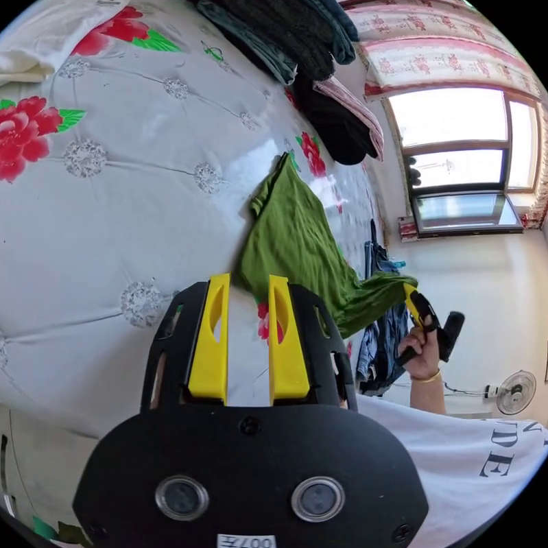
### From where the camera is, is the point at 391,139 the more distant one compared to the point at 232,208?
Yes.

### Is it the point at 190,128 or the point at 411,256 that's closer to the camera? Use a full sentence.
The point at 190,128 and the point at 411,256 differ in depth, and the closer of them is the point at 190,128.

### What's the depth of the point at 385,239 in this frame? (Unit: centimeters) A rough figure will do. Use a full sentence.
The estimated depth of the point at 385,239 from the camera is 221 cm.

